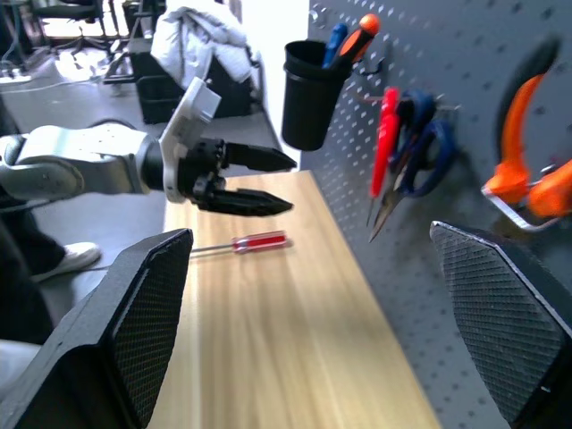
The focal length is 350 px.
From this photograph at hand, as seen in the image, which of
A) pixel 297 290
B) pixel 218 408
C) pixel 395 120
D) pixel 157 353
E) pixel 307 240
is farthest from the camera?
pixel 307 240

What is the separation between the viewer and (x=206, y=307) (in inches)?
18.29

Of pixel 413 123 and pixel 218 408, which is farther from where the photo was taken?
pixel 218 408

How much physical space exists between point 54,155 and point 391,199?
0.33m

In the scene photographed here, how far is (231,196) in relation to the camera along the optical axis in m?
0.36

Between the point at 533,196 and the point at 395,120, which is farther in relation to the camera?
the point at 395,120

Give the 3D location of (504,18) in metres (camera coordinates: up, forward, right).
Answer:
(0.133, 0.238, 0.151)

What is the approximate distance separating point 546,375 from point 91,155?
37.9 centimetres

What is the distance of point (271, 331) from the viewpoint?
17.21 inches

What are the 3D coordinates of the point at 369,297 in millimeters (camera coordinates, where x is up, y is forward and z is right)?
(-116, 482, 119)

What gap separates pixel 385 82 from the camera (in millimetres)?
402

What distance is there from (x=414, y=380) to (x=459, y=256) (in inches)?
14.19

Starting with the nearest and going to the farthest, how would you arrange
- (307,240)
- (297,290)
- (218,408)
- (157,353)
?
(157,353), (218,408), (297,290), (307,240)

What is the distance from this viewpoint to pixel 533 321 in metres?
0.06

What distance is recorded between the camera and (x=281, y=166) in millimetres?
403

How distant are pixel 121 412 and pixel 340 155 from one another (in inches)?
21.26

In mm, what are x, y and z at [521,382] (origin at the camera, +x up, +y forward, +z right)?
(-33, 67, 46)

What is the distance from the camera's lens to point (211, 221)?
0.61 metres

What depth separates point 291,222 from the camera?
607mm

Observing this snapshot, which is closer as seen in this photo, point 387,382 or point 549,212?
point 549,212

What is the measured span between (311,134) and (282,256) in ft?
0.64

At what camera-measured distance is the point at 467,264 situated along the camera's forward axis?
0.09 m

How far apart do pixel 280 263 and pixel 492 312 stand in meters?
0.46
